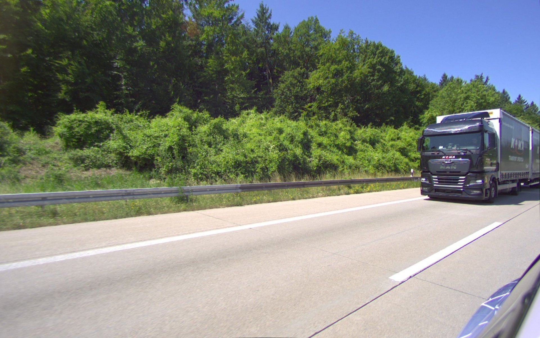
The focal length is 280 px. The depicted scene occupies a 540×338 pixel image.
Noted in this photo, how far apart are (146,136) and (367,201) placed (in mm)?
10821

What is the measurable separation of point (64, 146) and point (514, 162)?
22.8 metres

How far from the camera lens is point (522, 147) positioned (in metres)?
15.0

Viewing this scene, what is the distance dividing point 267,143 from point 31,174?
37.4 feet

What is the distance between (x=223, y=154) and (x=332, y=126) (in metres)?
14.6

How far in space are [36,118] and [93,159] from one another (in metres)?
15.0

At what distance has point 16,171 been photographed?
11.3m

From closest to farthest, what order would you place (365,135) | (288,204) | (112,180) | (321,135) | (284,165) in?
(288,204), (112,180), (284,165), (321,135), (365,135)

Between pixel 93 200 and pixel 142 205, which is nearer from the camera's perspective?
pixel 93 200

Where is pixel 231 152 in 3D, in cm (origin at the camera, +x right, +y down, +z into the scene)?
(-183, -65, 1449)

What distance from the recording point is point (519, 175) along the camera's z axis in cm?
1469

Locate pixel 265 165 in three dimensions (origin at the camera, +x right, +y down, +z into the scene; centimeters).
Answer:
(-8, 0, 1652)

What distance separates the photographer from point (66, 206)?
7.50m

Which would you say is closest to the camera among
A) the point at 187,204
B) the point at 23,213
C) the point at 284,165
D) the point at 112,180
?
the point at 23,213

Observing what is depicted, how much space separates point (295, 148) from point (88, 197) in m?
13.0

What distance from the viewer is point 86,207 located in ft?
25.4

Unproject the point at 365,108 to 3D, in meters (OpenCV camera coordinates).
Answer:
(15.34, -8.61, 43.39)

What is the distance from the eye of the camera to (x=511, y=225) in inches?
277

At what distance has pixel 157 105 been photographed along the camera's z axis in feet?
90.4

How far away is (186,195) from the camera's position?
10034 millimetres

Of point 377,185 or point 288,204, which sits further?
point 377,185

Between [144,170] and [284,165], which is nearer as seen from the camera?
[144,170]

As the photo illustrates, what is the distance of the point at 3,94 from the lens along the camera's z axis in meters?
21.9
